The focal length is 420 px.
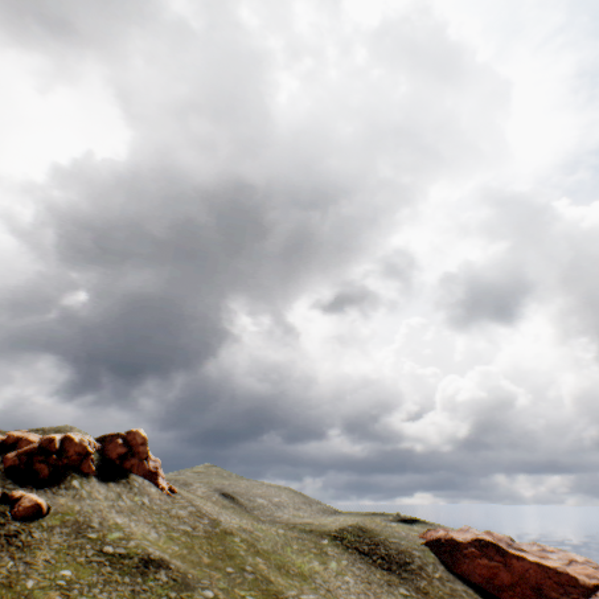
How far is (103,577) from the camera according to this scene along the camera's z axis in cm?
4831

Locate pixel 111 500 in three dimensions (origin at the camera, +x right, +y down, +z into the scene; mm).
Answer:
(-25685, 27720, 64293)

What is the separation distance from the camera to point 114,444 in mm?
74358

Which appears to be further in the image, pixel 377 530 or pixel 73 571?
pixel 377 530

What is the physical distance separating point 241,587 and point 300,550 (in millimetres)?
16304

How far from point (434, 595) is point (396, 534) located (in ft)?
53.6

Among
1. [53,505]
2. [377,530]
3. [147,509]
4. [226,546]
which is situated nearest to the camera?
[53,505]

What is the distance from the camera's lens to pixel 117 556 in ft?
171

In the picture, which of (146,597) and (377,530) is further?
(377,530)

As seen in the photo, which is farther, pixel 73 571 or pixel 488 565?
pixel 488 565

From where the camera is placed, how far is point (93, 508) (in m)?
60.0

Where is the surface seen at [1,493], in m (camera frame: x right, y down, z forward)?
(-35.46, 23.13, 56.55)

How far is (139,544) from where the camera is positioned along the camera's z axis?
181 feet

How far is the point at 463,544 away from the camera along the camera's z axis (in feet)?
236

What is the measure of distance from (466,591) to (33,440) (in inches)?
2611

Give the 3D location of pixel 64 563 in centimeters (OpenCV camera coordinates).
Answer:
(-2400, 2715, 4878)

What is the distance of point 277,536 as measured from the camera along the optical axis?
230 feet

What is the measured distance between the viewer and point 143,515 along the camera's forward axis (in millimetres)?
64010

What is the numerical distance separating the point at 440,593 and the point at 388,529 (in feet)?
58.1

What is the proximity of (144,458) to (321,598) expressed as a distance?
1447 inches

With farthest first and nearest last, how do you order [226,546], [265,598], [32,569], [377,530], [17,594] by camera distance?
[377,530] > [226,546] > [265,598] > [32,569] > [17,594]

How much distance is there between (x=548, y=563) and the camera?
68.1 m

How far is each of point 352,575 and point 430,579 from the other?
1216cm
